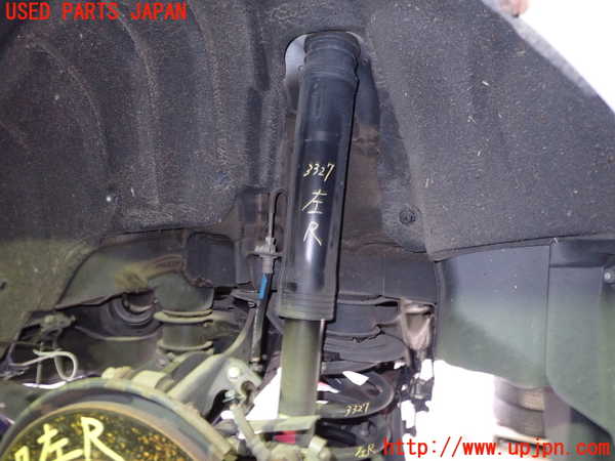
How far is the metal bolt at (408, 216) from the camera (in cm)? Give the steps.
Edges: (407, 206), (407, 225)
Actual span: about 2.9 cm
Apparent span = 225 - 206 = 19 px
Focal length: about 440 px
Depth = focal length * actual span / apparent span = 440 * 2.9 / 19 = 67.2 cm
